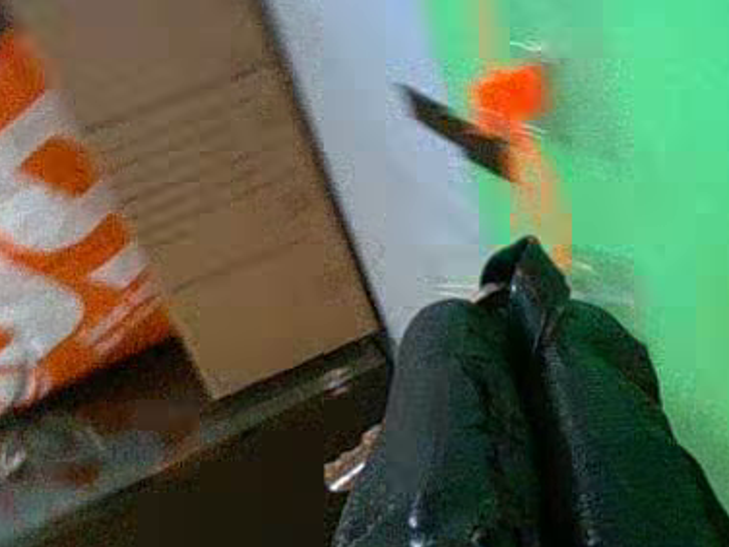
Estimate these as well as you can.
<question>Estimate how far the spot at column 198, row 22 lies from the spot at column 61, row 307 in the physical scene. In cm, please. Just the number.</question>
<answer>33.2</answer>
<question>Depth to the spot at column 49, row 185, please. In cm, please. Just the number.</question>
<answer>73.5</answer>
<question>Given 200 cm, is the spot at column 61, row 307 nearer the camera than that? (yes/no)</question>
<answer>yes</answer>
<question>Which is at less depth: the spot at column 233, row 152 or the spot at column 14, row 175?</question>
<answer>spot at column 233, row 152</answer>
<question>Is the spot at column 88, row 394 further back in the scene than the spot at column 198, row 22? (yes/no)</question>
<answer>yes</answer>
